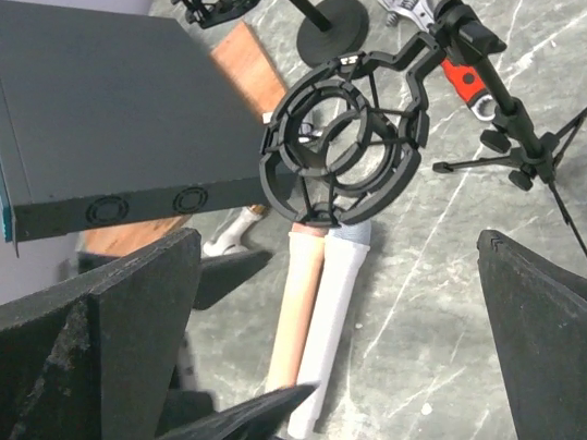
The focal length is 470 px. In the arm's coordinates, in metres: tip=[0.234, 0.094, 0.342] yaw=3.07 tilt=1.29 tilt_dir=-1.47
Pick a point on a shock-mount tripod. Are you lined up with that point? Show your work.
Shock-mount tripod: at (466, 38)
Going straight down, the gripper lands at: (542, 316)
Gap right in the image ≈ 0.031 m (as if seen from straight overhead; perspective puts the point's pixel left of the landing spot)
Gap up in the image ≈ 0.104 m
Image right, in the arm's axes = (cos(yaw), sin(yaw)) = (cos(3.07), sin(3.07)) = (-0.997, 0.072)
Image up, in the arm's axes = (-sin(yaw), cos(yaw)) = (-0.072, -0.997)
Move = gap right × image right + gap up × image up = 0.031 × (-0.997, 0.072) + 0.104 × (-0.072, -0.997) = (-0.038, -0.101) m
Target = tip + move = (0.234, 0.094) + (-0.038, -0.101) = (0.196, -0.007) m
Distance to move = √((-0.038)² + (-0.101)²) = 0.108 m
Lined up (within 0.02 m)? 0.108 ≥ 0.02, so no
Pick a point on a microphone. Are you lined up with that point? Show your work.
Microphone: at (347, 239)
Going straight down, the gripper lands at: (542, 316)
Gap right in the image ≈ -0.173 m
Gap up in the image ≈ 0.081 m
Image right, in the arm's axes = (cos(yaw), sin(yaw)) = (cos(3.07), sin(3.07)) = (-0.997, 0.072)
Image up, in the arm's axes = (-sin(yaw), cos(yaw)) = (-0.072, -0.997)
Move = gap right × image right + gap up × image up = -0.173 × (-0.997, 0.072) + 0.081 × (-0.072, -0.997) = (0.167, -0.093) m
Target = tip + move = (0.234, 0.094) + (0.167, -0.093) = (0.401, 0.001) m
Distance to move = √(0.167² + (-0.093)²) = 0.191 m
Lined up (within 0.02 m)? 0.191 ≥ 0.02, so no
